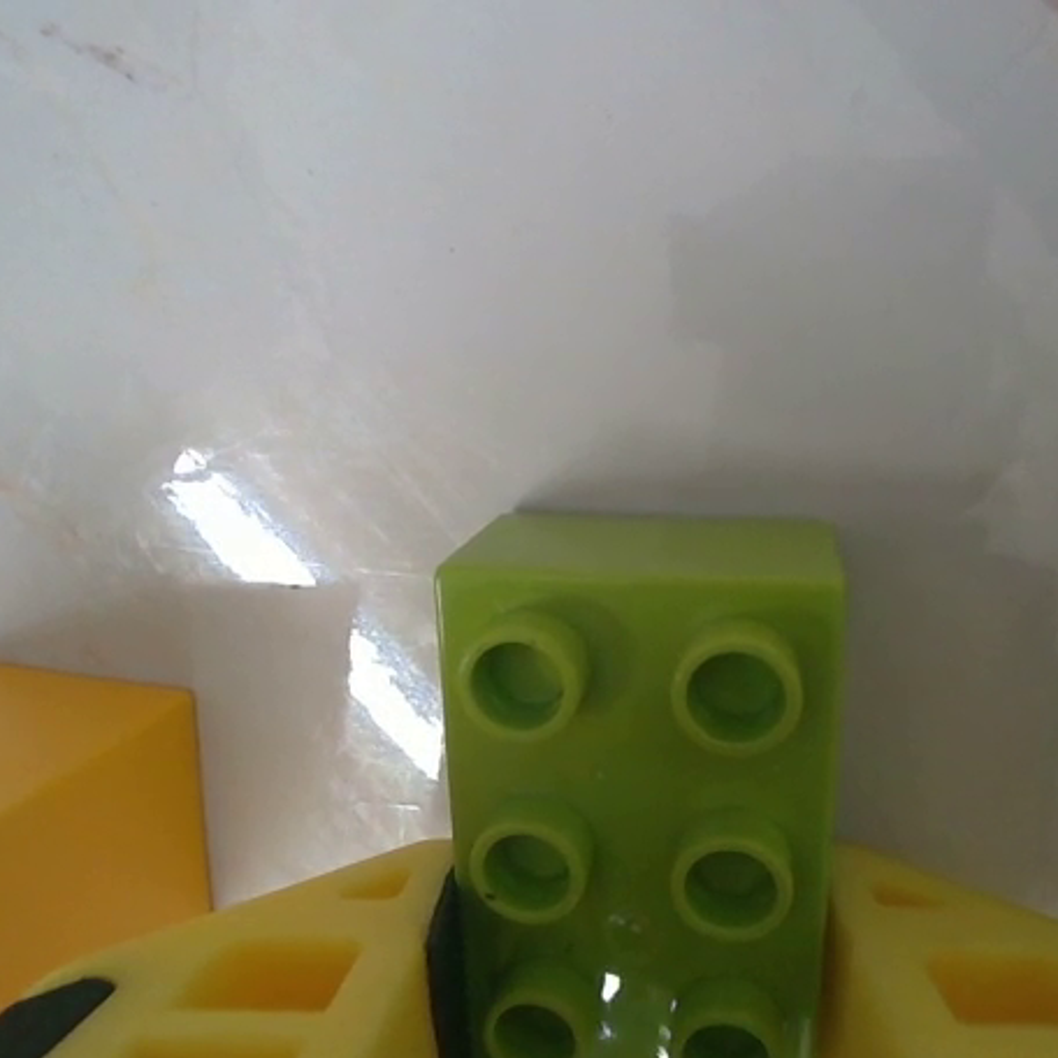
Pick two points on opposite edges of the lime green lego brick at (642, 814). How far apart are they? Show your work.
Actual span ≈ 3.1 cm
Endpoints: (453, 812), (831, 816)
Span in the image = sqrt((831 - 453)^2 + (816 - 812)^2) = 378 px
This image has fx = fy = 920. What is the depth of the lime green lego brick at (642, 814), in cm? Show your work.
Distance from the camera = focal length * actual span / span in the image = 920 * 3.1 / 378 = 7.5 cm
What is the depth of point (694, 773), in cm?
7.2
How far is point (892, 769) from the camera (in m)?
0.09
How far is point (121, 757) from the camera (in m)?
0.09
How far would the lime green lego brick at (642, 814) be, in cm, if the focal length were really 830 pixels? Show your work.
Distance from the camera = focal length * actual span / span in the image = 830 * 3.1 / 378 = 6.8 cm
